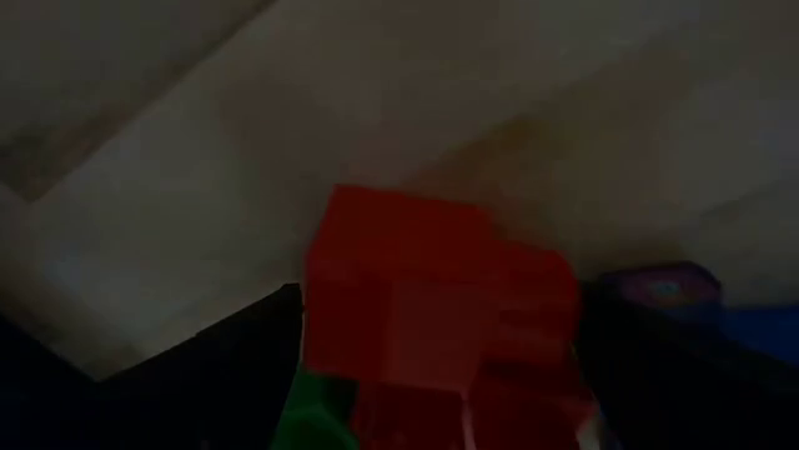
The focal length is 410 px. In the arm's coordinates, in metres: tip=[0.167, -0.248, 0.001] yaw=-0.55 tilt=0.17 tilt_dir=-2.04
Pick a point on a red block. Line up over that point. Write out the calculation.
Red block: pixel (436, 300)
Going straight down, the gripper lands at: (439, 299)
Error right in the picture: about -0.003 m
Error up in the picture: about 0.018 m
Picture right, in the arm's axes = (cos(yaw), sin(yaw)) = (cos(-0.55), sin(-0.55)) = (0.853, -0.523)
Picture up, in the arm's axes = (-sin(yaw), cos(yaw)) = (0.523, 0.853)
Move = error right * picture right + error up * picture up = -0.003 * (0.853, -0.523) + 0.018 * (0.523, 0.853) = (0.007, 0.017) m
New position = tip + move = (0.167, -0.248) + (0.007, 0.017) = (0.174, -0.231) m
Distance to move = sqrt(0.007^2 + 0.017^2) = 0.018 m
Lined up before the move (within 0.02 m)? 0.018 < 0.02, so yes
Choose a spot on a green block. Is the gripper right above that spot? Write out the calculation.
Green block: pixel (312, 419)
Going straight down, the gripper lands at: (439, 299)
Error right in the picture: about -0.034 m
Error up in the picture: about -0.025 m
Picture right, in the arm's axes = (cos(yaw), sin(yaw)) = (cos(-0.55), sin(-0.55)) = (0.853, -0.523)
Picture up, in the arm's axes = (-sin(yaw), cos(yaw)) = (0.523, 0.853)
Move = error right * picture right + error up * picture up = -0.034 * (0.853, -0.523) + (-0.025) * (0.523, 0.853) = (-0.042, -0.004) m
New position = tip + move = (0.167, -0.248) + (-0.042, -0.004) = (0.125, -0.252) m
Distance to move = sqrt((-0.042)^2 + (-0.004)^2) = 0.042 m
Lined up (within 0.02 m)? 0.042 >= 0.02, so no
